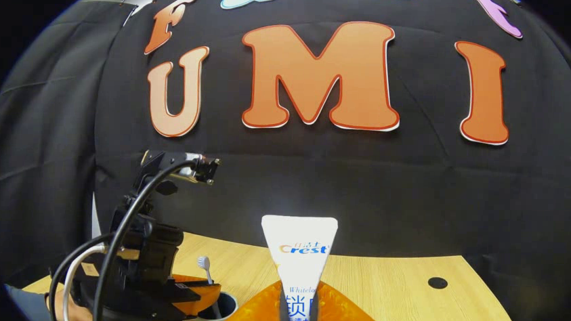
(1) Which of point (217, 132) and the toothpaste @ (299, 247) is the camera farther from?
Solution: point (217, 132)
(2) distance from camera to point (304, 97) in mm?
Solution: 477 mm
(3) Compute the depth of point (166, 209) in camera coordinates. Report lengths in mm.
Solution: 733 mm
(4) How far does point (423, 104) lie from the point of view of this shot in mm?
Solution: 387 mm
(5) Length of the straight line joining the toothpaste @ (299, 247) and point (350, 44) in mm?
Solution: 489 mm
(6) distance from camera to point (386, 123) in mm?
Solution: 424 mm
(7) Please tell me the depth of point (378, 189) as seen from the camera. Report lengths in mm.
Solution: 461 mm
